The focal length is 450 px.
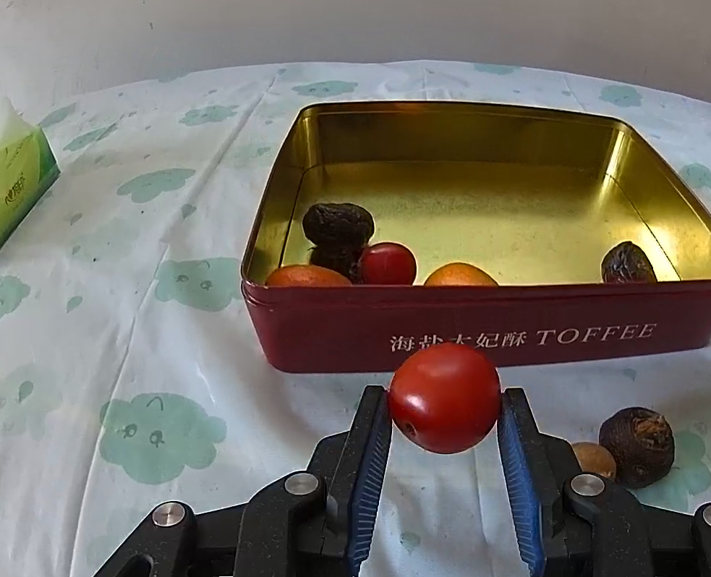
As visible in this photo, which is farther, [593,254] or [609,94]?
[609,94]

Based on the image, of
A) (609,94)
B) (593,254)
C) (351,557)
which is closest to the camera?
(351,557)

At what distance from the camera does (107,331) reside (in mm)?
220

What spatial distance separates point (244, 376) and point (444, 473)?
0.10 m

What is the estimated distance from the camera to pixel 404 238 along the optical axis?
0.26 meters

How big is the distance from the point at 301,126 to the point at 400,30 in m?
0.40

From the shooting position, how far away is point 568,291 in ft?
0.51

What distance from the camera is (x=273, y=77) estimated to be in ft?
1.54

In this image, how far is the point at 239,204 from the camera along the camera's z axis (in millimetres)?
294

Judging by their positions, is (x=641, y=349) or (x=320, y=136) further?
(x=320, y=136)

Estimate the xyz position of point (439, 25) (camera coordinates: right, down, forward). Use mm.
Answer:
(105, -380, 553)

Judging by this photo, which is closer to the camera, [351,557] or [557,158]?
[351,557]

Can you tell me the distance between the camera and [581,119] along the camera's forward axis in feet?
0.90

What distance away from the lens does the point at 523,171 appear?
0.993ft

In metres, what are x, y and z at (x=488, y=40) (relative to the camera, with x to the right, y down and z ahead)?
(0.180, -0.366, 0.556)

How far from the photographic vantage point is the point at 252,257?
0.599 ft

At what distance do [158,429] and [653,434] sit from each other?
0.21m

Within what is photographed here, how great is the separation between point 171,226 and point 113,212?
0.07 m

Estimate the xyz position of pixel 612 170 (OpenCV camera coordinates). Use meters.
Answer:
(0.195, -0.093, 0.291)

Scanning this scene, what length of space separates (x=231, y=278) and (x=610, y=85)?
49.2 cm

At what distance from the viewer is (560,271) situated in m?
0.23

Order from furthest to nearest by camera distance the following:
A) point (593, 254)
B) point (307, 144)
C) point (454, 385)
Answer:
point (307, 144) > point (593, 254) > point (454, 385)

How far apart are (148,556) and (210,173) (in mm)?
309
